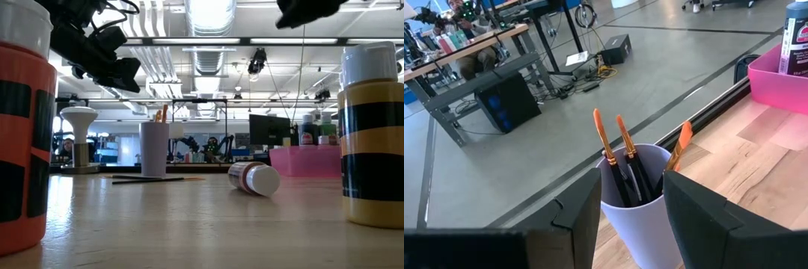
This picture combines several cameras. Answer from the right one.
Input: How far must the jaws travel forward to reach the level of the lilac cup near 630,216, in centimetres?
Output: 6.2 cm
